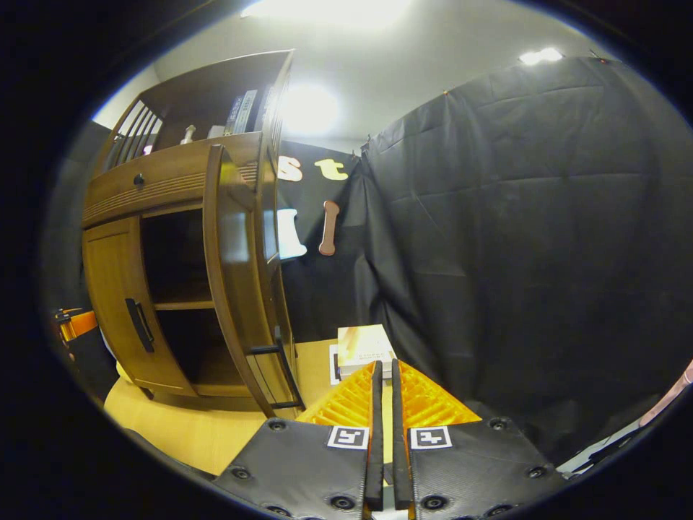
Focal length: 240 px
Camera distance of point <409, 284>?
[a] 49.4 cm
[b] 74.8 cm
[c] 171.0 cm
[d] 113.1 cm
[d] 113.1 cm
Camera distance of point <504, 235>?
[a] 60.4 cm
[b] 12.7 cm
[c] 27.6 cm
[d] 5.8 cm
[a] 60.4 cm
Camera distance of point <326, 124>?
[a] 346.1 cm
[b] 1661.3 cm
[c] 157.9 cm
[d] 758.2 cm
[c] 157.9 cm
